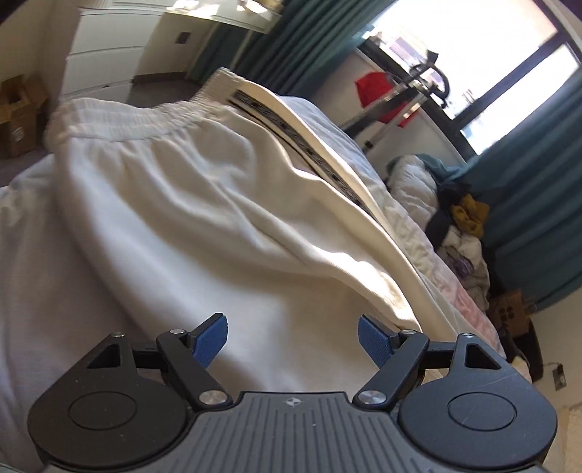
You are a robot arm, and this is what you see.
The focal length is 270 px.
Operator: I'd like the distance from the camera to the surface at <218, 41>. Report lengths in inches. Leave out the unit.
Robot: 53.8
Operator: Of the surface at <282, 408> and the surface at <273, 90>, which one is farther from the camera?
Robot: surface at <273, 90>
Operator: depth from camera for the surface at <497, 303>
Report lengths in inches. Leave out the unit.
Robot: 56.6
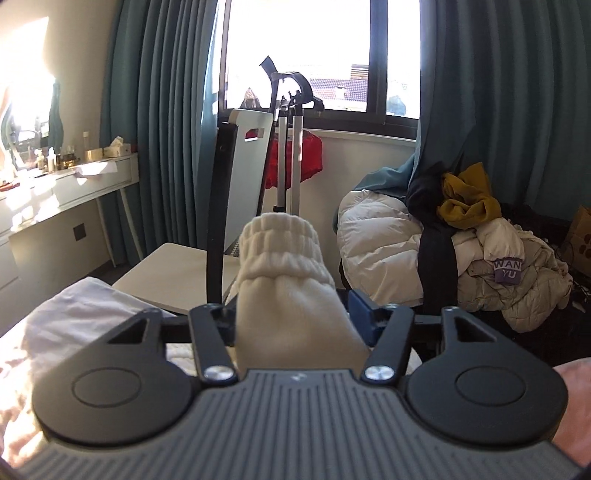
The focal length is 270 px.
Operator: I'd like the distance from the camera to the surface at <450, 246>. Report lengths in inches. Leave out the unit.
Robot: 27.7
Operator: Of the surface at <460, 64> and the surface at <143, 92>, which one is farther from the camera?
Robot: surface at <143, 92>
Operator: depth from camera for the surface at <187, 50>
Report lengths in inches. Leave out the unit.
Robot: 42.6
